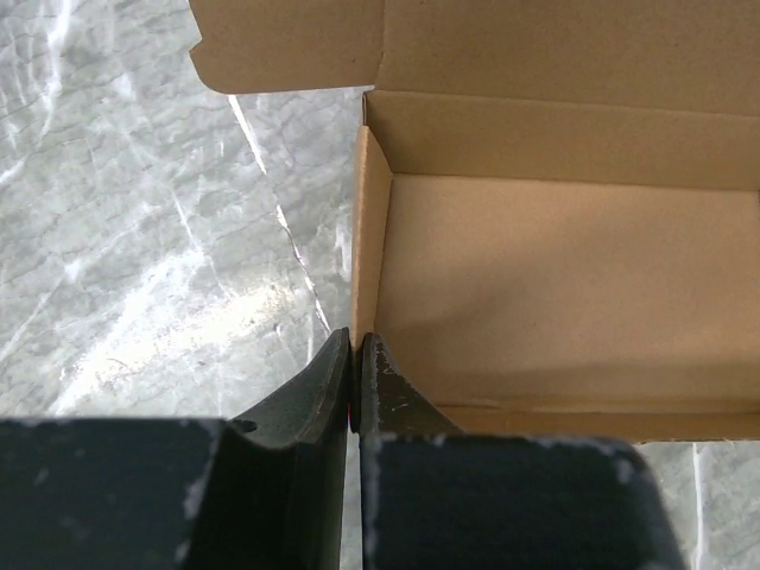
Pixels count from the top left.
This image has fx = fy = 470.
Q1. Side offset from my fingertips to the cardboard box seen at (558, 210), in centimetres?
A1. right: 8.0cm

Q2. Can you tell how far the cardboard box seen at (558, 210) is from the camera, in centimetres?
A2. ~19.2cm

